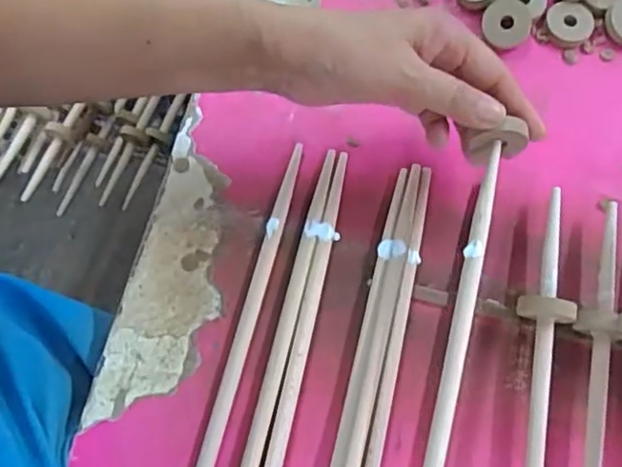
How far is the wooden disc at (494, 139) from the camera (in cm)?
37.8
